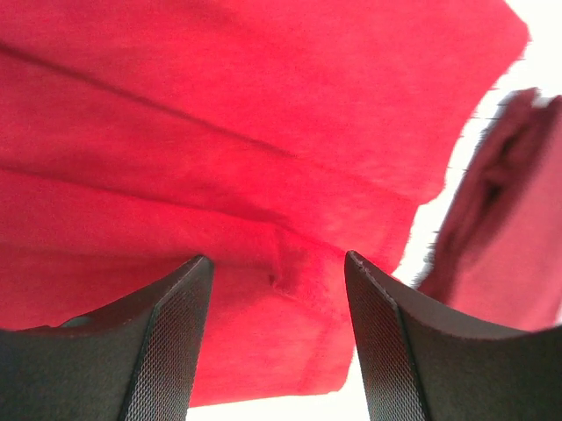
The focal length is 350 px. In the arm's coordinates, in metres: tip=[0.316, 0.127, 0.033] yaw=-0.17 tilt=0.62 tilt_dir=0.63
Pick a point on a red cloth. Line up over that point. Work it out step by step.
Red cloth: at (264, 136)
Spot straight below the gripper: (265, 244)
Gap right in the image ≈ 0.001 m
Gap up in the image ≈ 0.050 m
Image right, in the arm's axes = (cos(yaw), sin(yaw)) = (cos(-0.17), sin(-0.17)) = (0.986, -0.169)
Image up, in the arm's axes = (-sin(yaw), cos(yaw)) = (0.169, 0.986)
Move = gap right × image right + gap up × image up = 0.001 × (0.986, -0.169) + 0.050 × (0.169, 0.986) = (0.009, 0.049) m
Target = tip + move = (0.316, 0.127) + (0.009, 0.049) = (0.325, 0.176) m
Distance to move = √(0.009² + 0.049²) = 0.050 m
Already lined up (within 0.02 m)? 0.050 ≥ 0.02, so no
